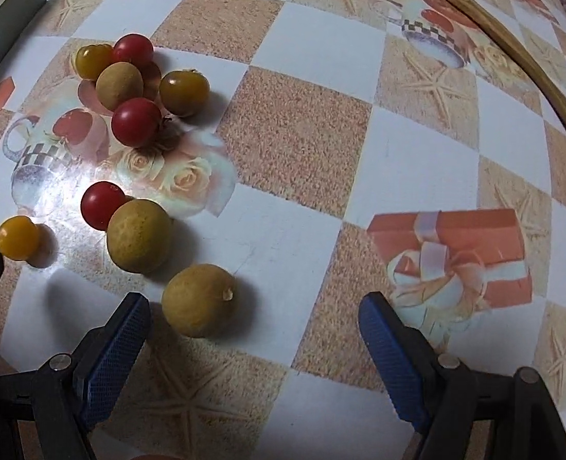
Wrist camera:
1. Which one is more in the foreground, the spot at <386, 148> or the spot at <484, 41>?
the spot at <386, 148>
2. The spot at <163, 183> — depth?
12.9 cm
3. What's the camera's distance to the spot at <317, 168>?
13.5 cm
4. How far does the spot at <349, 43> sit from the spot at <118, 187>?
14.4 cm
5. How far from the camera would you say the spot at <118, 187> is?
11.5 cm
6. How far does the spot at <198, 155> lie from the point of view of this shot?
13.3 cm
